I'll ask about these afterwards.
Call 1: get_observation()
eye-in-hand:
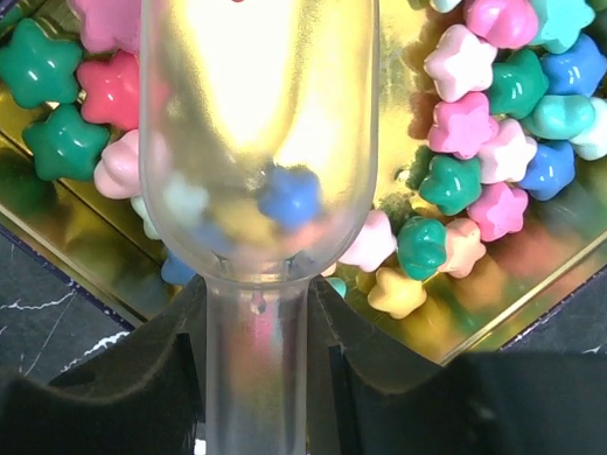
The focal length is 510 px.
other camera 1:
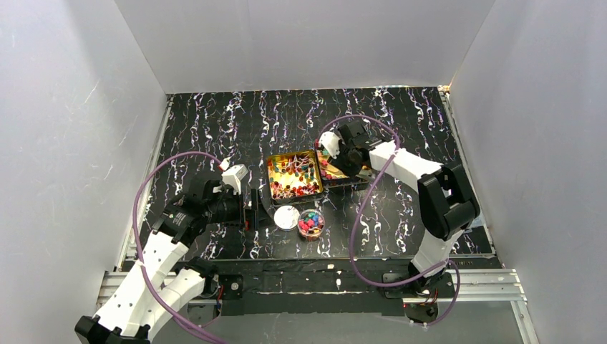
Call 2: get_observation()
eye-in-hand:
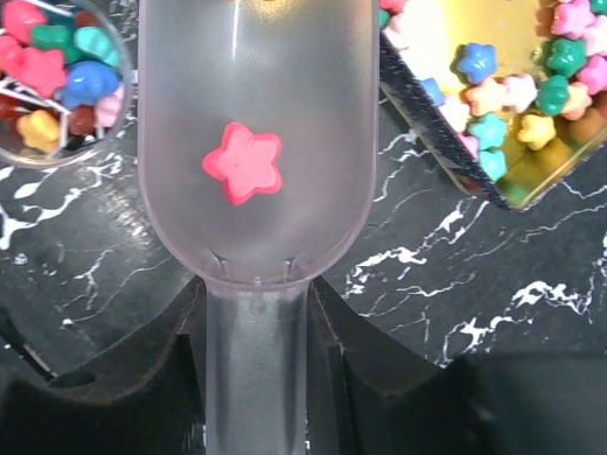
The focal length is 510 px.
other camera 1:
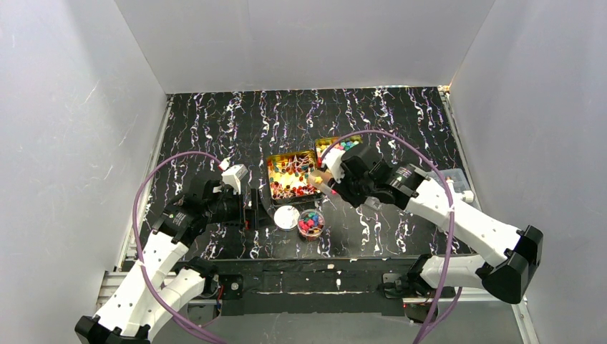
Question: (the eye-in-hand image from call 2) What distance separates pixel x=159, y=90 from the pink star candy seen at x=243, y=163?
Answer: 3 cm

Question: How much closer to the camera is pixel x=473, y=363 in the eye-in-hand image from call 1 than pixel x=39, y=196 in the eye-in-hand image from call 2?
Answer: 25 cm

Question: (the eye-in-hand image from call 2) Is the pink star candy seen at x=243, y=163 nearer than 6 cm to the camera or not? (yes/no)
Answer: no

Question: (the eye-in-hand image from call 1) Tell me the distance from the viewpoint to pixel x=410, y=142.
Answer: 19 cm

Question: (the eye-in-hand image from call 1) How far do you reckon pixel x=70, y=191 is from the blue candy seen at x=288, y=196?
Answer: 8 cm

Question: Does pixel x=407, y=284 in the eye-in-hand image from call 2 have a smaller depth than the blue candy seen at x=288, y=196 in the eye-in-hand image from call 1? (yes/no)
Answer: no

